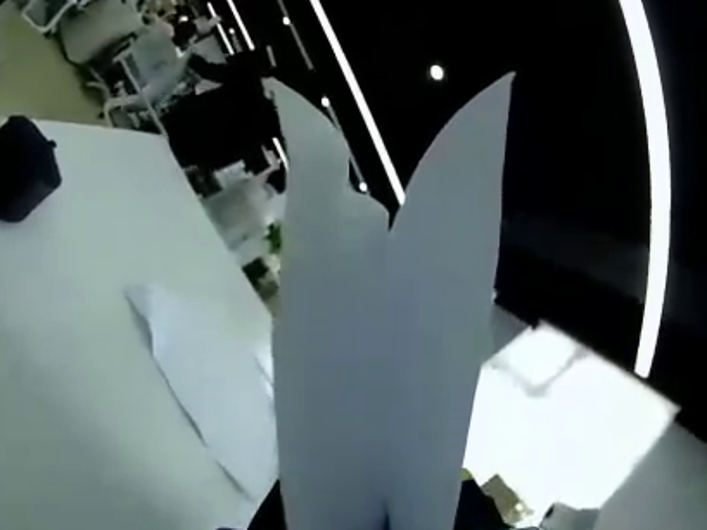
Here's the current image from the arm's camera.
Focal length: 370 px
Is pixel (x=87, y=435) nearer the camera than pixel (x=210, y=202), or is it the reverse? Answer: Pixel (x=87, y=435).
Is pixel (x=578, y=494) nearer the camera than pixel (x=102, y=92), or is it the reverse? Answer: Pixel (x=578, y=494).
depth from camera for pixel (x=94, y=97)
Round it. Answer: Around 2.3 meters.
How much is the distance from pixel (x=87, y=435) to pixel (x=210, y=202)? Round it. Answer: Around 2.5 meters.
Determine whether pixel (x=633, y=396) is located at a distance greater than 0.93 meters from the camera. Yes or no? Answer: Yes.
